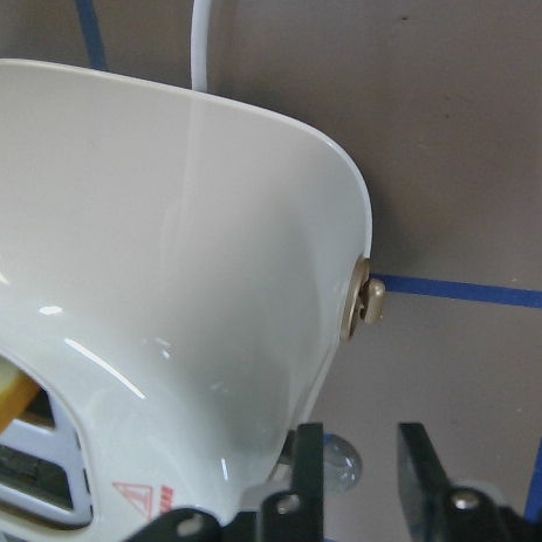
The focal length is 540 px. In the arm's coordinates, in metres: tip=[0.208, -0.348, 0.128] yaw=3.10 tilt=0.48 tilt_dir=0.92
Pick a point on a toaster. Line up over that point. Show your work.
Toaster: at (157, 244)
Spot straight below the gripper: (419, 257)
Error right in the picture: about -0.064 m
Error up in the picture: about 0.059 m
Picture right, in the arm's axes = (cos(yaw), sin(yaw)) = (cos(3.10), sin(3.10)) = (-0.999, 0.042)
Picture up, in the arm's axes = (-sin(yaw), cos(yaw)) = (-0.042, -0.999)
Move = error right * picture right + error up * picture up = -0.064 * (-0.999, 0.042) + 0.059 * (-0.042, -0.999) = (0.061, -0.062) m
New position = tip + move = (0.208, -0.348) + (0.061, -0.062) = (0.269, -0.410) m
Length of the move = sqrt(0.061^2 + (-0.062)^2) = 0.087 m
Already lined up (within 0.02 m)? 0.087 >= 0.02, so no
